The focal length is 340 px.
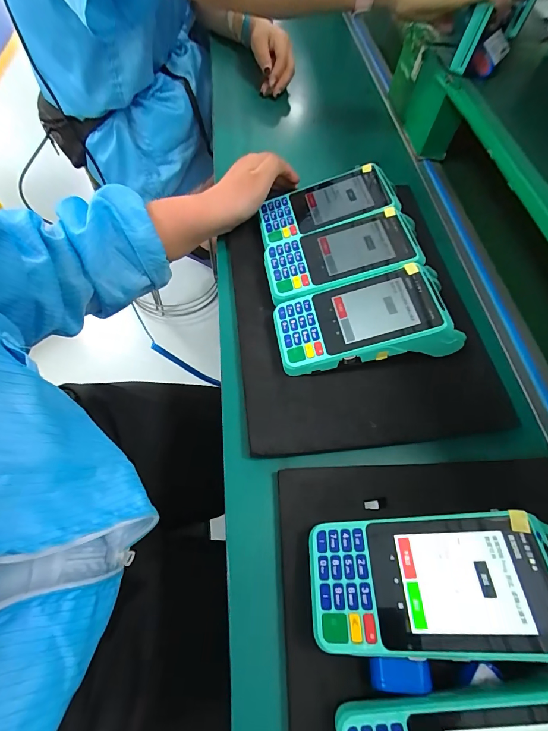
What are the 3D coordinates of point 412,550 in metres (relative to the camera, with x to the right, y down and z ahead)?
(0.090, 0.121, 0.222)

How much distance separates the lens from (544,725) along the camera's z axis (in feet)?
0.579

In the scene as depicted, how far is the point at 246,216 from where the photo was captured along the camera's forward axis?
1.229 feet

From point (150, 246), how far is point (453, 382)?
1.065 ft

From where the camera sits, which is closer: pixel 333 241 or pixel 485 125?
pixel 333 241

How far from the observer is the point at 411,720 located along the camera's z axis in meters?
0.188

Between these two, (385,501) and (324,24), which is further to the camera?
(324,24)

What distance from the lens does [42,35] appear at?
20.99 inches

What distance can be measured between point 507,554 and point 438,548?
0.039 metres

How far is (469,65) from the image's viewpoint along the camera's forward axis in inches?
15.96

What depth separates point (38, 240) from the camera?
0.304 meters

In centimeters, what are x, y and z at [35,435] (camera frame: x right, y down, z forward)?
(-12.7, 3.7, 18.0)

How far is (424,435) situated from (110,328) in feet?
3.764

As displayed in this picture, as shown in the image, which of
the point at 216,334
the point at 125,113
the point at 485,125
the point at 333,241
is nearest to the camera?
the point at 333,241

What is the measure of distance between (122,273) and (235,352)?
144 millimetres

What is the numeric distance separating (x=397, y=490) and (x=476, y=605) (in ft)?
0.295

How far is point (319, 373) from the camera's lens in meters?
0.322

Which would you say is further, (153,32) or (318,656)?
(153,32)

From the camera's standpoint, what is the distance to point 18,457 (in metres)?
0.170

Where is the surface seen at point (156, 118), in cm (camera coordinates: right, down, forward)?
(-22.1, -46.2, 63.6)

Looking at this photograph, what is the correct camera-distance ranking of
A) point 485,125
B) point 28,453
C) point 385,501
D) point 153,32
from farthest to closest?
point 153,32, point 485,125, point 385,501, point 28,453

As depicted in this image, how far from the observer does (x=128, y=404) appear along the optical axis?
449 millimetres

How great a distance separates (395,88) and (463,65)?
19.8 centimetres
